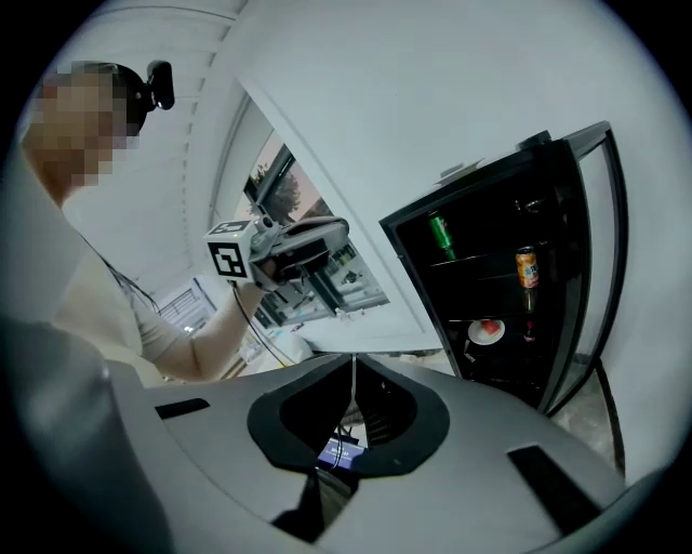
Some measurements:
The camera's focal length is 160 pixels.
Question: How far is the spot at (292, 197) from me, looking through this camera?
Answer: Roughly 123.4 cm.

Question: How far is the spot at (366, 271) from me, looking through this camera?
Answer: Roughly 136.8 cm.

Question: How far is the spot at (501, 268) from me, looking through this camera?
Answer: Roughly 44.9 cm.

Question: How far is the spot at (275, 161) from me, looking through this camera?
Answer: Roughly 106.8 cm.

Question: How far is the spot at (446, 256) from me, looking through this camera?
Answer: Roughly 46.0 cm.

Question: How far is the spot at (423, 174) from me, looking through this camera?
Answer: Roughly 55.2 cm.

